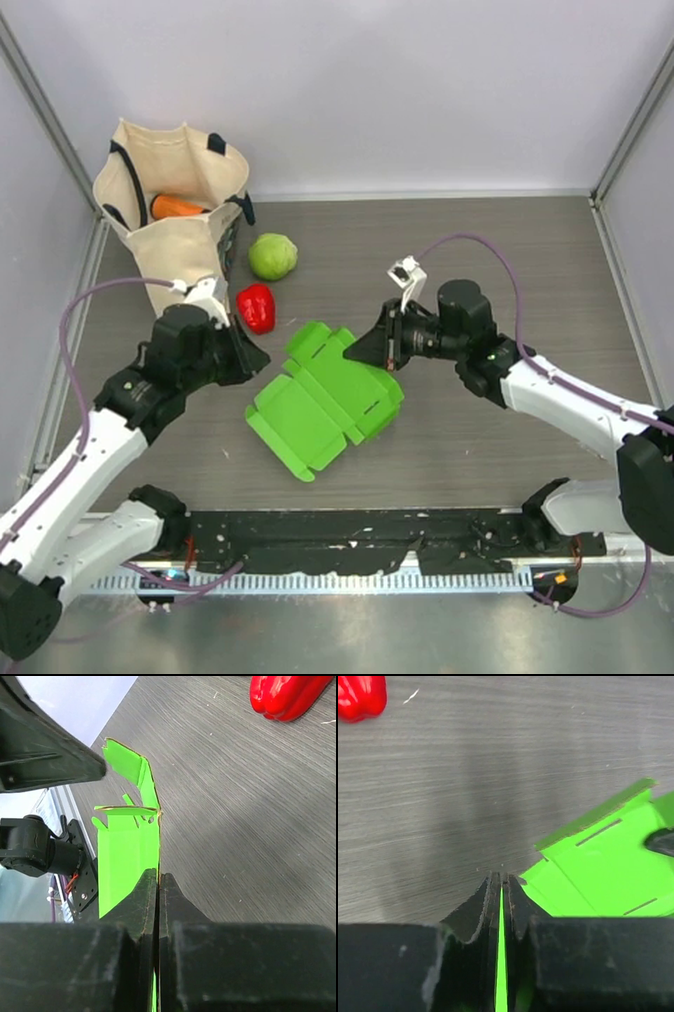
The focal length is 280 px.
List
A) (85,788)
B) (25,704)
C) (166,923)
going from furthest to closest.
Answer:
(85,788), (25,704), (166,923)

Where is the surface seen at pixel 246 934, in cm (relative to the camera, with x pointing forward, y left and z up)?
(3.4, -1.0, -1.1)

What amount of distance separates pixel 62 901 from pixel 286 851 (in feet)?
1.398

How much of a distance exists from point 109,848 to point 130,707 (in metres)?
0.443

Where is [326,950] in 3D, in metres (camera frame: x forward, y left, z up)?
(0.033, -0.019, -0.013)

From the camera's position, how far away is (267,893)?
11.27 inches

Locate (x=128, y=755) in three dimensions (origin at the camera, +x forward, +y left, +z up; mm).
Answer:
(142, 21, 47)

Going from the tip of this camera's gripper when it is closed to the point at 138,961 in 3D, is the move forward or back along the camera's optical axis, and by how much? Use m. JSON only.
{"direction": "back", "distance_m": 0.099}

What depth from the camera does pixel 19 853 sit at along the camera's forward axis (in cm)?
41.1

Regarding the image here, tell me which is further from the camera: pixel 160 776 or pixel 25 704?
pixel 160 776

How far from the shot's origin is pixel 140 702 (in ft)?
1.754

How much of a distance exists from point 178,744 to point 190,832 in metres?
0.153

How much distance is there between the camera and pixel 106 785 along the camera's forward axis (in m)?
0.543

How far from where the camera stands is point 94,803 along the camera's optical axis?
1.823ft

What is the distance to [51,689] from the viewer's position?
57.3 cm

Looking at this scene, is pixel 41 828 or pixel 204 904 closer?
pixel 204 904

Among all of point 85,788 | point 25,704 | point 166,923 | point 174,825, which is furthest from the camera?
point 85,788

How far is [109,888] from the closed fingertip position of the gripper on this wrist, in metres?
0.082

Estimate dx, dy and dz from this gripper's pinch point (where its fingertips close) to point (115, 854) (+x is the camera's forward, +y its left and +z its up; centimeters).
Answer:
(6.7, 3.6, 1.0)

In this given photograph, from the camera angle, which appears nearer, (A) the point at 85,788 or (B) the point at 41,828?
(B) the point at 41,828

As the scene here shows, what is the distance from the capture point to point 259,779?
1.065ft

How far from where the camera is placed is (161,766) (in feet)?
1.459

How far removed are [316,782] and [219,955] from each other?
0.299m

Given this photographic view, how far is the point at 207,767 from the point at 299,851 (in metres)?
0.175

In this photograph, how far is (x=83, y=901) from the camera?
0.480 metres

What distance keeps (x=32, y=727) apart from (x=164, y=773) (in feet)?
0.859

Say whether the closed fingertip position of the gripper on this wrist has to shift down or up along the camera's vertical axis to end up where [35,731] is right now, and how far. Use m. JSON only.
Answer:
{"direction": "up", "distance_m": 0.100}
